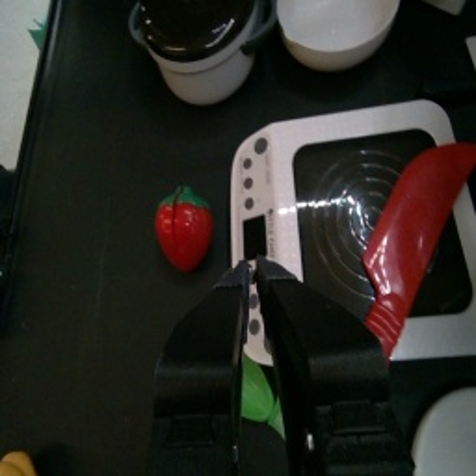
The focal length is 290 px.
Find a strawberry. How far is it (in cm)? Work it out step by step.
Location: (183, 227)
Edges: (155, 228), (212, 228)
Span in the image = 212 - 155 = 57 px
Physical span ≈ 4.7 cm
Distance = focal length × physical span / span in the image = 290 × 4.7 / 57 = 23.9 cm
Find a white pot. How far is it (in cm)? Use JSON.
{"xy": [201, 47], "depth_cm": 26.4}
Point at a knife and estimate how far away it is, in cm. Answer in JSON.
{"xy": [419, 224], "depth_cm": 20.9}
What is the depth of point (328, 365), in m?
0.072
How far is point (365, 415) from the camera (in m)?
0.070
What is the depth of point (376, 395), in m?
0.071
